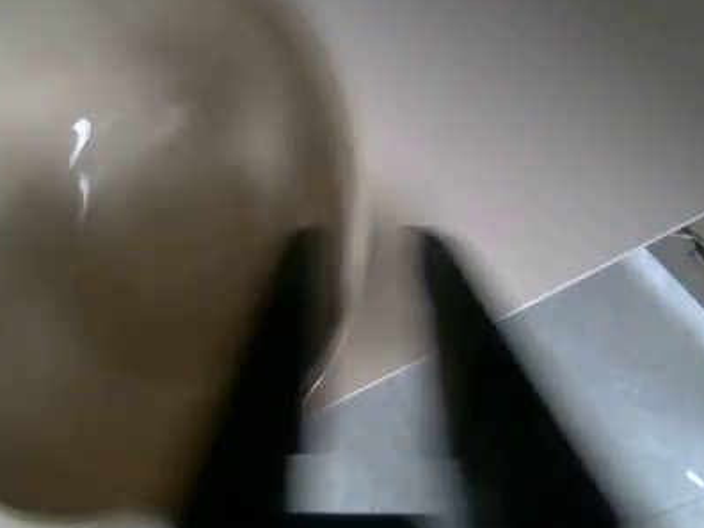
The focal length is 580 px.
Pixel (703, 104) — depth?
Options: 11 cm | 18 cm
18 cm

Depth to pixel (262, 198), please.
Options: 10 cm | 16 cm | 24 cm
16 cm

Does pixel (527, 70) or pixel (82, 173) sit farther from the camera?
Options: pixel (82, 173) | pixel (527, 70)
pixel (527, 70)

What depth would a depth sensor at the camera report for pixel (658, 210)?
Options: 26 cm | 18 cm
18 cm

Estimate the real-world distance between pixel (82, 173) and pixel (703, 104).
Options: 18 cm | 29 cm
18 cm

